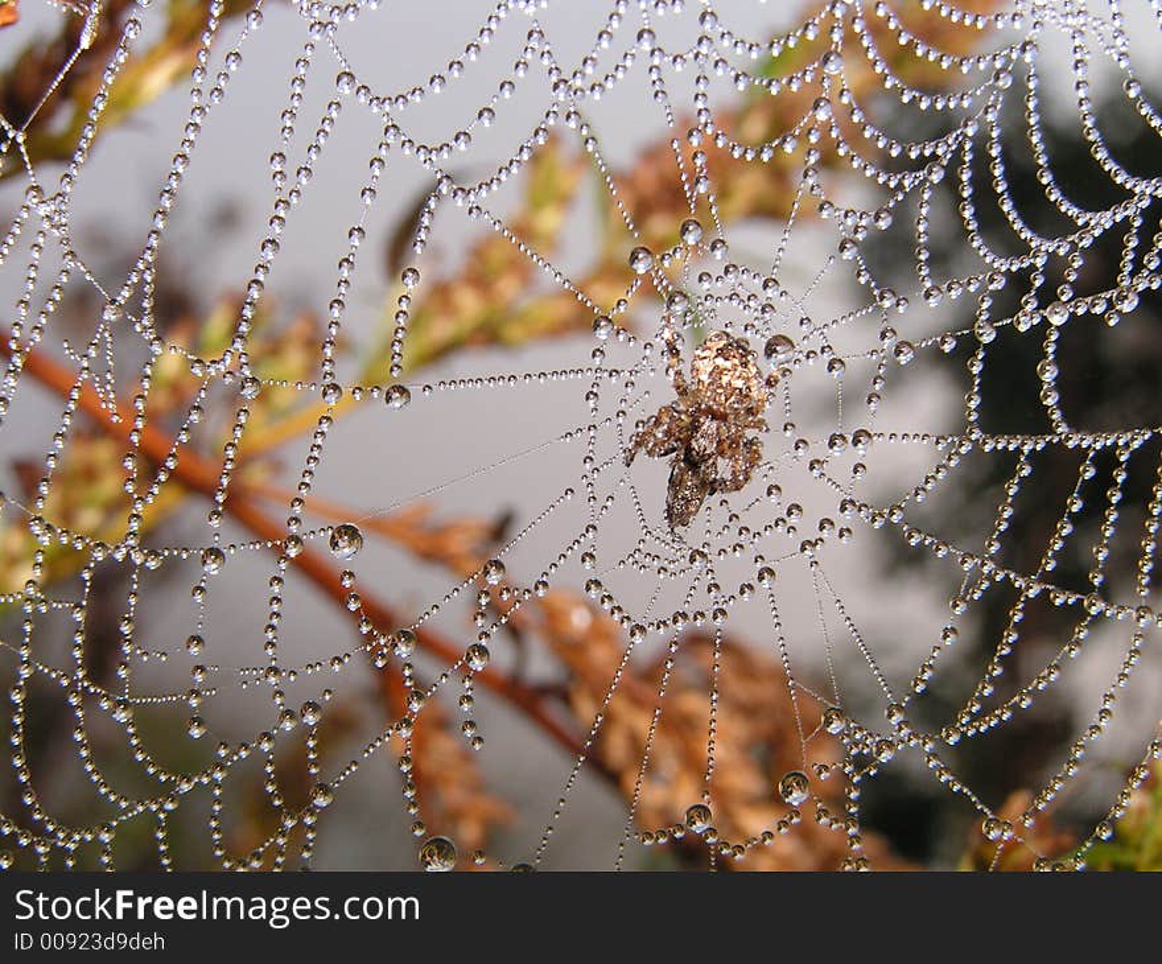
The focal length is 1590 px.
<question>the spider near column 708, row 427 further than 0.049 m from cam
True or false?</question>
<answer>true</answer>
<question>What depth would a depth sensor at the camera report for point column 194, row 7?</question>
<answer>0.08 m</answer>
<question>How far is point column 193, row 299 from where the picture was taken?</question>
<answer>0.11 m</answer>
